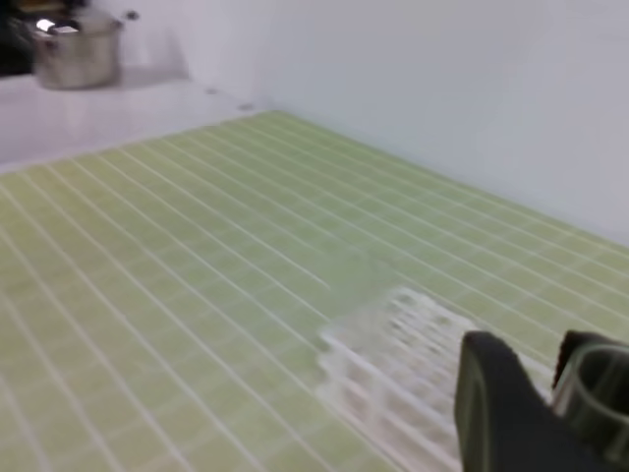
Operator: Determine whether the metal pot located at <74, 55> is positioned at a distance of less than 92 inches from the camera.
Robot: Yes
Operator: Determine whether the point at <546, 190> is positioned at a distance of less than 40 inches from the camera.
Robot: Yes
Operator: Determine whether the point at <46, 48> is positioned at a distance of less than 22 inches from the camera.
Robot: No
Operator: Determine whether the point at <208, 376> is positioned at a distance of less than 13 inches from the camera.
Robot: No
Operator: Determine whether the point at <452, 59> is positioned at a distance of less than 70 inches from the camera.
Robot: Yes
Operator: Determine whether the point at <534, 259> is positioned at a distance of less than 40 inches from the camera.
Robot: Yes
